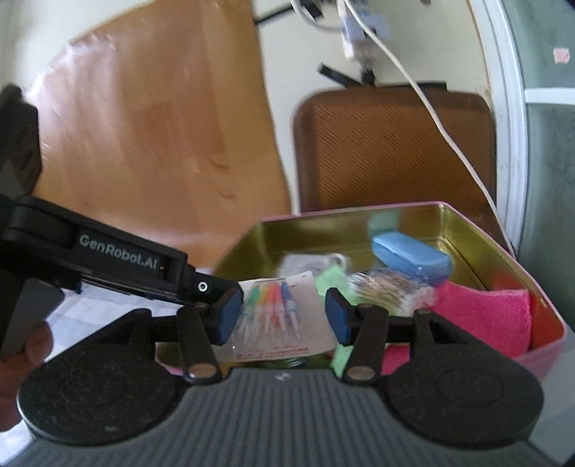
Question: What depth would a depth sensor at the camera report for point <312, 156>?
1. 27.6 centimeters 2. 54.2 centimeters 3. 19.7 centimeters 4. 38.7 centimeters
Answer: 4. 38.7 centimeters

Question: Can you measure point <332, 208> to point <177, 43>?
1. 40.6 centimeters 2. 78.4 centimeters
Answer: 1. 40.6 centimeters

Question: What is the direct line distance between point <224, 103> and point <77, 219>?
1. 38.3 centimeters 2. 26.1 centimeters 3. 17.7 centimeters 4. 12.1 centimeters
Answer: 1. 38.3 centimeters

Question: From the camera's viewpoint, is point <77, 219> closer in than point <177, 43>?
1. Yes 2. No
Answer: 1. Yes

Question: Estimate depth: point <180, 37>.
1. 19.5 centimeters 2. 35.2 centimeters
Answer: 2. 35.2 centimeters

